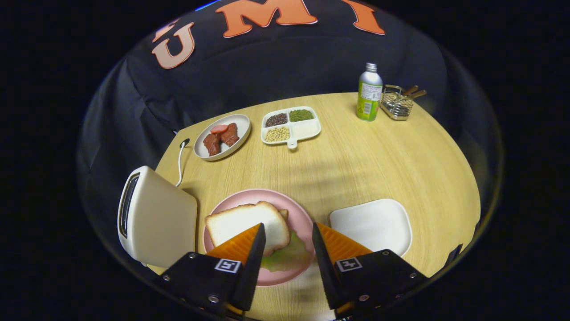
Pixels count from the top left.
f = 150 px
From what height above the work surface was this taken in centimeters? ~26.0 centimeters
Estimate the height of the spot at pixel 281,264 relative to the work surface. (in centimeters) ~3.1 centimeters
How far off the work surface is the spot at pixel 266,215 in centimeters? ~6.3 centimeters
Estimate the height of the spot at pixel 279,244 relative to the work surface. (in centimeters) ~5.2 centimeters
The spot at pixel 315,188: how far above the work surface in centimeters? ~0.0 centimeters
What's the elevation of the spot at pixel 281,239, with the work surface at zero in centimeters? ~5.4 centimeters
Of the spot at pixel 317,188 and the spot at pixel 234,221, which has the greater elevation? the spot at pixel 234,221
